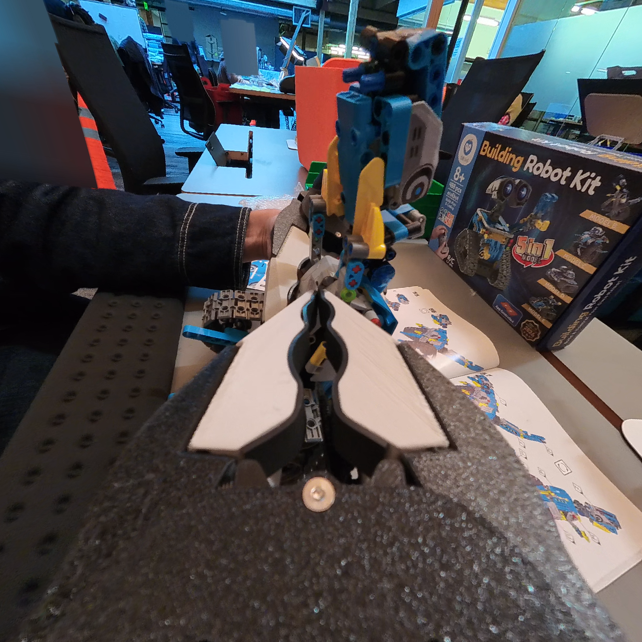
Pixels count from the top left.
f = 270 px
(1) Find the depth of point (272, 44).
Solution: ~4665 mm
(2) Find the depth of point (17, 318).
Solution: ~359 mm
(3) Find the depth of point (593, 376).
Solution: ~358 mm
